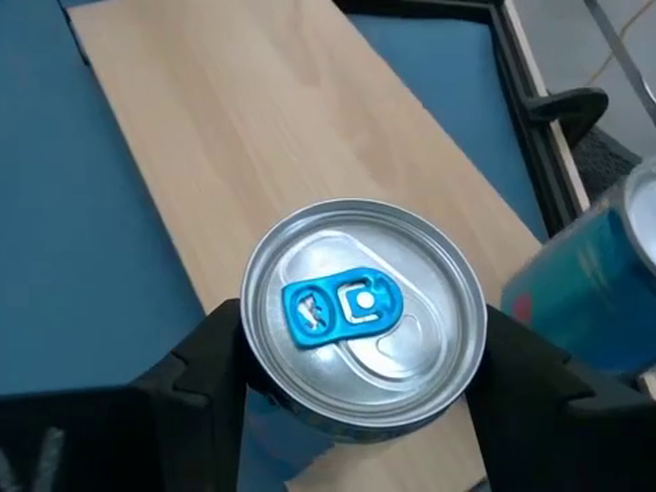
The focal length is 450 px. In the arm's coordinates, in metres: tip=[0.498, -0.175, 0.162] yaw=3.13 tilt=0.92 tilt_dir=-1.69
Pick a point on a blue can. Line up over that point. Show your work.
Blue can: at (362, 335)
Going straight down, the gripper lands at: (360, 321)
Error right in the picture ≈ -0.003 m
Error up in the picture ≈ -0.008 m
Picture right, in the arm's axes = (cos(yaw), sin(yaw)) = (cos(3.13), sin(3.13)) = (-1.000, 0.012)
Picture up, in the arm's axes = (-sin(yaw), cos(yaw)) = (-0.012, -1.000)
Move = error right × picture right + error up × picture up = -0.003 × (-1.000, 0.012) + (-0.008) × (-0.012, -1.000) = (0.003, 0.008) m
Target = tip + move = (0.498, -0.175) + (0.003, 0.008) = (0.501, -0.167) m
Distance to move = √(0.003² + 0.008²) = 0.009 m
Already lined up (within 0.02 m)? 0.009 < 0.02, so yes
